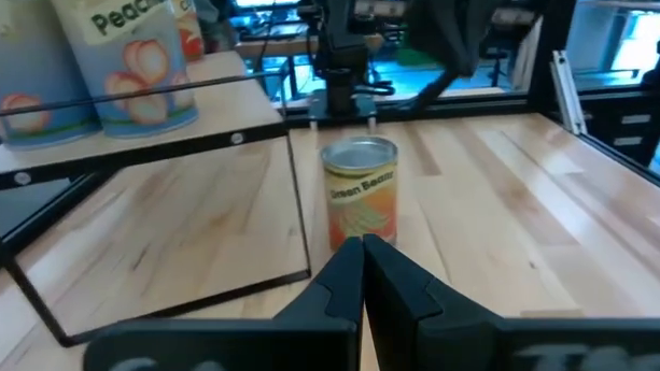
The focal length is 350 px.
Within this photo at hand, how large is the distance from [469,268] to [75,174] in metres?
0.312

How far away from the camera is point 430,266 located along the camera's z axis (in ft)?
1.044

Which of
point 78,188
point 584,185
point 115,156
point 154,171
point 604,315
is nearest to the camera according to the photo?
point 115,156

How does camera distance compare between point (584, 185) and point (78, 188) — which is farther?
point (78, 188)

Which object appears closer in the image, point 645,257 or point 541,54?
point 645,257

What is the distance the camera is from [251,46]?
1.742 m

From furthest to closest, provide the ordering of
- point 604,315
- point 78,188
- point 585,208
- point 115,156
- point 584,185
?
point 78,188 > point 584,185 > point 585,208 > point 604,315 > point 115,156

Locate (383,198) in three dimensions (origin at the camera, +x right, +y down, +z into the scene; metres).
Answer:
(0.047, 0.011, 0.304)

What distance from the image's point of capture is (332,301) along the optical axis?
0.064 m

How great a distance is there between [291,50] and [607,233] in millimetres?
1644

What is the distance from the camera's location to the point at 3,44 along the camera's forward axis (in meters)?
0.206

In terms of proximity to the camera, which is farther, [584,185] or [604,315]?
[584,185]

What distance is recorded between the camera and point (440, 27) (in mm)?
298

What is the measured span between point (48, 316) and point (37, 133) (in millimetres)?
136

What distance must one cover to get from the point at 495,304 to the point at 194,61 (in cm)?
46.6

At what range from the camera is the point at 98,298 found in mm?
309

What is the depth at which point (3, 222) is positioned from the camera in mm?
391

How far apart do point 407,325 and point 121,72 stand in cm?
23.5

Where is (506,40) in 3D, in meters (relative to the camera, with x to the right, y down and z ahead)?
(0.179, -0.147, 0.354)

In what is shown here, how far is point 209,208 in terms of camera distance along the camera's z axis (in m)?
0.431

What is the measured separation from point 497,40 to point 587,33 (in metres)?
4.039

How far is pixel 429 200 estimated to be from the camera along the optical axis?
41.2 centimetres

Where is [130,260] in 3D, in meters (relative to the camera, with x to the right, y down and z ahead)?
(-0.203, 0.077, 0.351)
